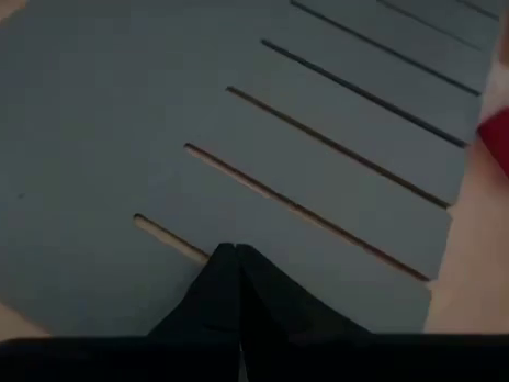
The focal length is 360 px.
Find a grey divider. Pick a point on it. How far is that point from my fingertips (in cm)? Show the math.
Where the fingertips would meet: at (236, 262), depth ≈ 11.0 cm
Grey divider: at (365, 127), depth ≈ 12.5 cm
Ahead = object depth − fingertip depth = 12.5 − 11.0 = 1.5 cm
Right of the fingertips ≈ 4.7 cm
Down from the fingertips ≈ -4.5 cm
Total distance = √(ahead² + right² + down²) = √(1.5² + 4.7² + (-4.5)²) = 6.7 cm
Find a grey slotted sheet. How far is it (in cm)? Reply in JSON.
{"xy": [11, 165], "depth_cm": 10.4}
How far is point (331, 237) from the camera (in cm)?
10.9
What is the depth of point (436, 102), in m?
0.13
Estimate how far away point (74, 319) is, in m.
0.09
